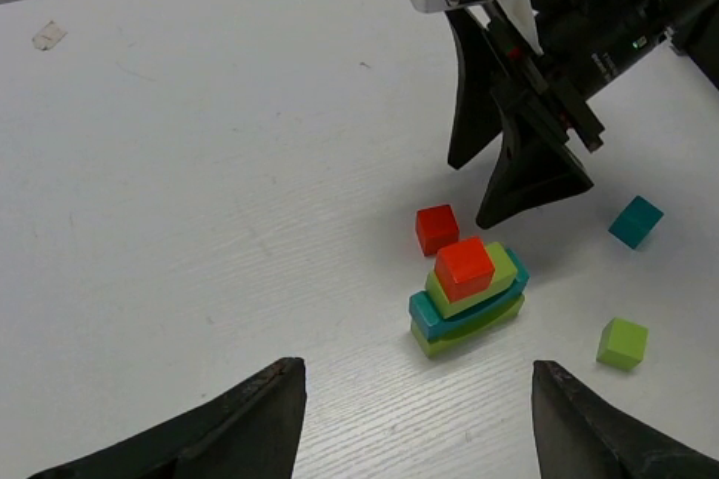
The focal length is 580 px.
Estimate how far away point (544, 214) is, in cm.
45.5
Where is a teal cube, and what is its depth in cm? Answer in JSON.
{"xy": [641, 218], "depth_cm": 43.2}
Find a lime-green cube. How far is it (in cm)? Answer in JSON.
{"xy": [623, 338], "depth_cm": 39.2}
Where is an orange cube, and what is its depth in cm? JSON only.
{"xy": [463, 264], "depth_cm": 32.6}
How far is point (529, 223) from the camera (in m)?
0.451
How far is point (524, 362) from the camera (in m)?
0.404
